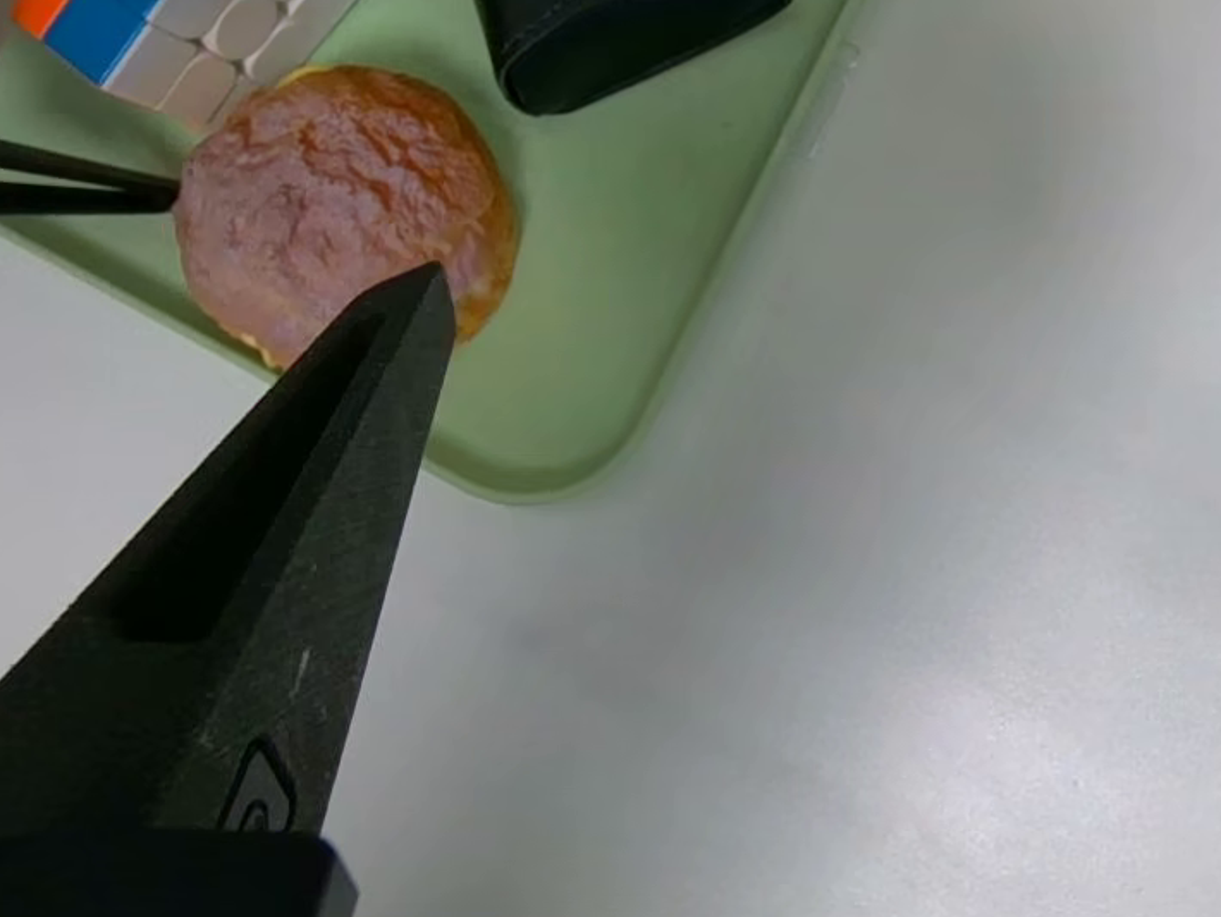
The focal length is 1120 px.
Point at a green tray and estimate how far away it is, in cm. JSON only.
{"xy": [637, 169], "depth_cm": 28.2}
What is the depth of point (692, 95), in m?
0.281
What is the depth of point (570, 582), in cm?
28.2
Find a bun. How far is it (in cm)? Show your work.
Location: (346, 190)
Opposite edges: (177, 237), (504, 188)
Span in pixels = √((504 - 177)² + (237 - 188)²) = 331 px
Actual span ≈ 7.0 cm
Depth = focal length · actual span / span in pixels = 1120 · 7.0 / 331 = 23.7 cm
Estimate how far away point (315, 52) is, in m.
0.294
